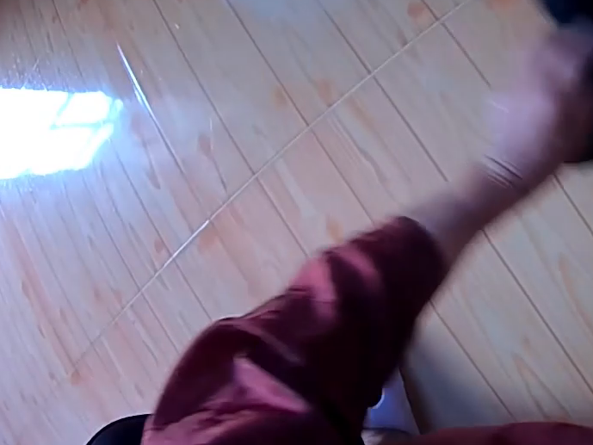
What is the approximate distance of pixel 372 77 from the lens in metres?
0.60

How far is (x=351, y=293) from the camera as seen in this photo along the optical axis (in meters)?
0.33

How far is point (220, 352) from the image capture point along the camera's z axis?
314 millimetres

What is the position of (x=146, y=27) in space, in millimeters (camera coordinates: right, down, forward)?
(-249, -295, 765)

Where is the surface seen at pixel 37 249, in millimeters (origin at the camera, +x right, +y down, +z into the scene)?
(-533, 48, 978)

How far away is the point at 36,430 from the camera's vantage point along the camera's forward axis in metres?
1.11

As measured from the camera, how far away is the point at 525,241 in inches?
21.16

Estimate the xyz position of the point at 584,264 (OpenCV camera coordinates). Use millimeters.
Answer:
(309, 46, 509)

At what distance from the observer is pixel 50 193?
0.93 metres

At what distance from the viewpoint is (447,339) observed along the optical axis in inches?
23.68

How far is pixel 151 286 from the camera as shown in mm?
823

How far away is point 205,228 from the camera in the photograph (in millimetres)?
752
